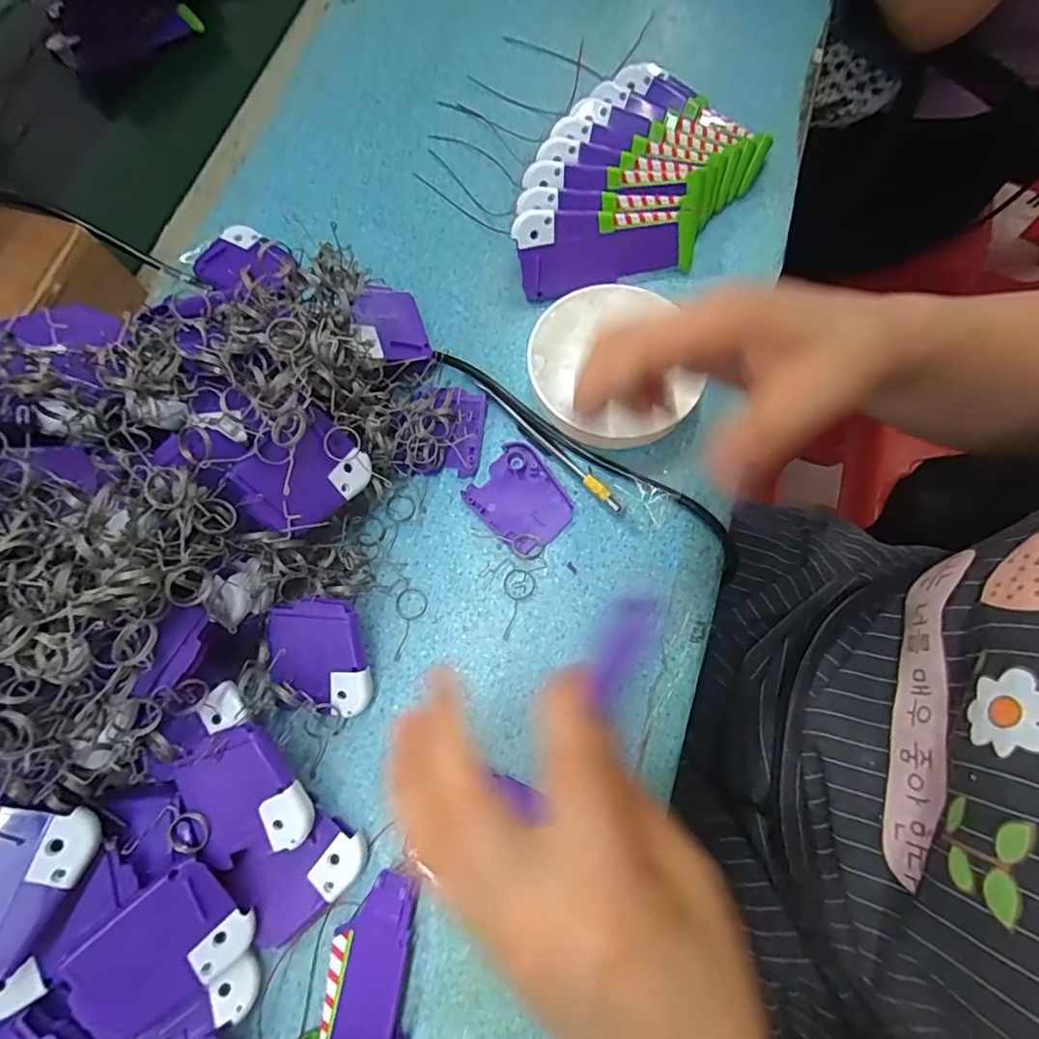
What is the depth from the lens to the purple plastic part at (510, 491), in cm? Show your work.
Opposite edges: (490, 465), (559, 534)
Actual size across the view ≈ 5.9 cm
Size in the image = sqrt((559 - 490)^2 + (534 - 465)^2) = 98 px
Focal length ≈ 540 px
Distance = focal length * actual size / size in the image = 540 * 5.9 / 98 = 32.5 cm
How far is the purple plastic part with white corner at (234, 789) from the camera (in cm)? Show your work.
Opposite edges: (229, 729), (278, 853)
Actual size across the view ≈ 6.3 cm
Size in the image = sqrt((278 - 229)^2 + (853 - 729)^2) = 133 px
Distance = focal length * actual size / size in the image = 540 * 6.3 / 133 = 25.6 cm
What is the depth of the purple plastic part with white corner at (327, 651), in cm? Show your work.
Opposite edges: (341, 600), (341, 717)
Actual size across the view ≈ 6.1 cm
Size in the image = 717 - 600 = 117 px
Distance = focal length * actual size / size in the image = 540 * 6.1 / 117 = 28.2 cm
